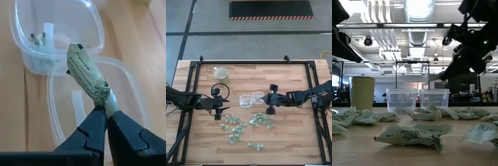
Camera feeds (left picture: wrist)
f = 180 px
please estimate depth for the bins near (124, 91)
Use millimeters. 233 millimeters
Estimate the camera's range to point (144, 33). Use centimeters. 30.2 centimeters
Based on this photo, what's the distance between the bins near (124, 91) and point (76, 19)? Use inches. 4.1 inches
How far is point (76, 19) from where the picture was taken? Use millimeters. 218 millimeters
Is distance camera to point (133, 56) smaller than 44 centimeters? Yes
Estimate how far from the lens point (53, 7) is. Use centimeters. 20.4 centimeters
